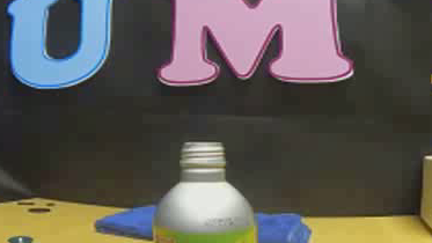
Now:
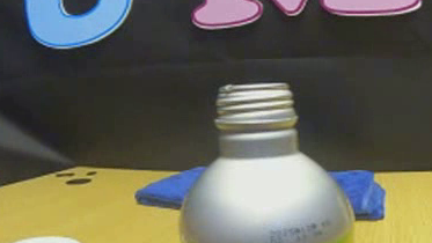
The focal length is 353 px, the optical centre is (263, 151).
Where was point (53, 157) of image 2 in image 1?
[15, 187]
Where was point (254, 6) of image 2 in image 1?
[212, 68]
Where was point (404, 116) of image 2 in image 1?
[330, 169]
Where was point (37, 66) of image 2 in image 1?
[14, 101]
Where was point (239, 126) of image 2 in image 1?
[195, 166]
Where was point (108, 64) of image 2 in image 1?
[78, 107]
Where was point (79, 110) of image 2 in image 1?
[47, 144]
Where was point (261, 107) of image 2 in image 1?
[209, 155]
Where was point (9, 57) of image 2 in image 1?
out of view
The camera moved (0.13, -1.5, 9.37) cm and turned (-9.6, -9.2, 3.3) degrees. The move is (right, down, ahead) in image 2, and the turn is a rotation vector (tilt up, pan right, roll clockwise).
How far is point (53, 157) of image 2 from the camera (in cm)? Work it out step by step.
Match in image 1: (15, 187)
Lens distortion: too large to triangulate
Depth by eye ≈ 71.5 cm
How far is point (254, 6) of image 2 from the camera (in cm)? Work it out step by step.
Match in image 1: (212, 68)
Lens distortion: too large to triangulate
Depth by eye ≈ 50.2 cm
